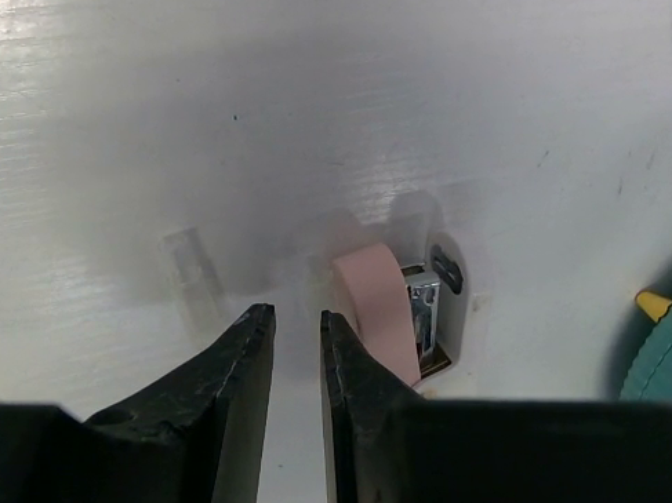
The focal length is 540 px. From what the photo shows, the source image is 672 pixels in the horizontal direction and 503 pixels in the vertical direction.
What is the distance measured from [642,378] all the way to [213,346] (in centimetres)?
18.0

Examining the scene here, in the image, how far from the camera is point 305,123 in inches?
5.43

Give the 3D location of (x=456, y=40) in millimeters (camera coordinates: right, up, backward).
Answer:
(31, 55, -142)

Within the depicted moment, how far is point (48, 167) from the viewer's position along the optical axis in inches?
4.75

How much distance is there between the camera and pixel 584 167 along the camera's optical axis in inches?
7.02

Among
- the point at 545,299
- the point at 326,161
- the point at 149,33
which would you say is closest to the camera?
the point at 149,33

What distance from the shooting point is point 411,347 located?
0.154 metres

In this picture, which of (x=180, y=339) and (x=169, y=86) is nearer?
(x=169, y=86)

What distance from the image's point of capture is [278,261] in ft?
0.505

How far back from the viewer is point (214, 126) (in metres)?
0.130

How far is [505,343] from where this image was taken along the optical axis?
206mm

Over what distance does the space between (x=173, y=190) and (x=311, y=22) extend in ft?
0.171

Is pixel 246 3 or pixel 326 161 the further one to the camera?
pixel 326 161

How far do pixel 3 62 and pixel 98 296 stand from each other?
0.060m

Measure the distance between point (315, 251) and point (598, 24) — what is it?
0.102 m

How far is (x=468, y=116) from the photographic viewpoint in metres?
0.154

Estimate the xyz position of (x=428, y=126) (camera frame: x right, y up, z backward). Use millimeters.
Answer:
(25, 34, -151)

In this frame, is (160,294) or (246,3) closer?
(246,3)

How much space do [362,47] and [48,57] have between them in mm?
71

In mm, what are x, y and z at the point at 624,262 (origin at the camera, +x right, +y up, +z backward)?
(109, -4, -208)

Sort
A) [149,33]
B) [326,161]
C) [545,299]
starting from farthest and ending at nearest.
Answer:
1. [545,299]
2. [326,161]
3. [149,33]

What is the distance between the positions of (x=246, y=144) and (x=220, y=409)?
0.239 ft

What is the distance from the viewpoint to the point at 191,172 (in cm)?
13.3
